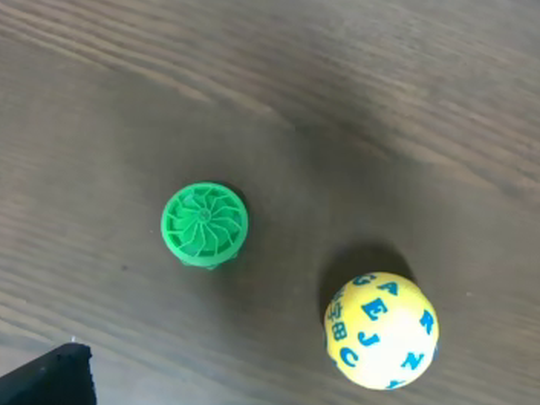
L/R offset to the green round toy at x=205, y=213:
7.2 centimetres left
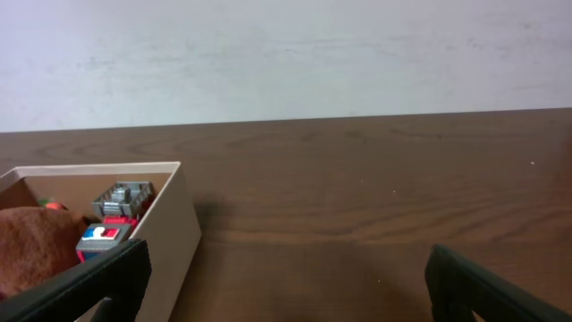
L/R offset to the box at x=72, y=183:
22.3 centimetres left
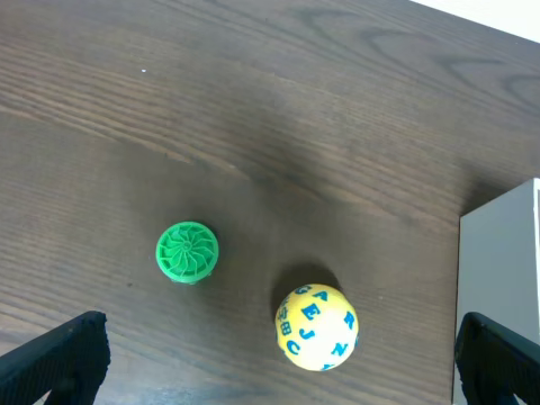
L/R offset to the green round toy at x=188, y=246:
7.5 centimetres left
